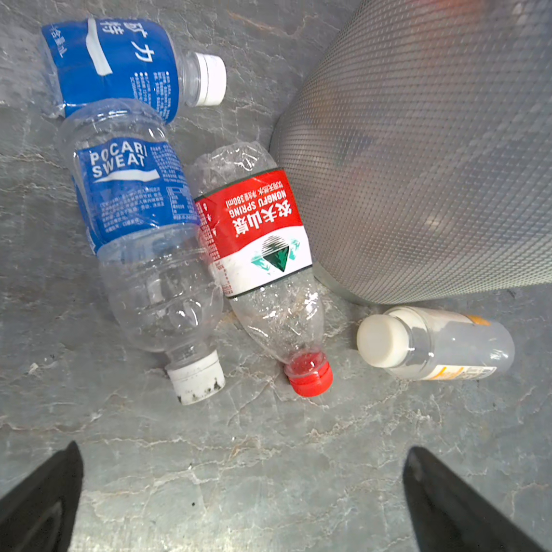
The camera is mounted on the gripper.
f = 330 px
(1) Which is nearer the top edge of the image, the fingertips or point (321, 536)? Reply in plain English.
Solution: The fingertips are closer to the top edge than point (321, 536).
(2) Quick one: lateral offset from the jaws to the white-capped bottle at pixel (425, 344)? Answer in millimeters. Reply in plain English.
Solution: The lateral move that lines the hand up with the white-capped bottle at pixel (425, 344) is 153mm right.
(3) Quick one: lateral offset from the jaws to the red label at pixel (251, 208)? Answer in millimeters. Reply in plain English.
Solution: The lateral move that lines the hand up with the red label at pixel (251, 208) is 14mm right.
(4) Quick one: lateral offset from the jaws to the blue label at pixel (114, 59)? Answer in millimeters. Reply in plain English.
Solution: The lateral move that lines the hand up with the blue label at pixel (114, 59) is 65mm left.
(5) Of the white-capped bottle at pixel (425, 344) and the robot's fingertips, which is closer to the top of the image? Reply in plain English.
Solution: The white-capped bottle at pixel (425, 344) is nearer the top of the image than the robot's fingertips.
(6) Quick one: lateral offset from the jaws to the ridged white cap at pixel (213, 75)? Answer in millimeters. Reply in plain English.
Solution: The lateral move that lines the hand up with the ridged white cap at pixel (213, 75) is 11mm left.
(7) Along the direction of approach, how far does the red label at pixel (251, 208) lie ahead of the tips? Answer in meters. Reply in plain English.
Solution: Counting only the direction the gripper points, the red label at pixel (251, 208) is ahead of the jaw tips by 0.146m.
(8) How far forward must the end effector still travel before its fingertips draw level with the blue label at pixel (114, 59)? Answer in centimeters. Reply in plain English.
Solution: Along the tool axis, the blue label at pixel (114, 59) sits beyond the tool tip by 15.6cm.
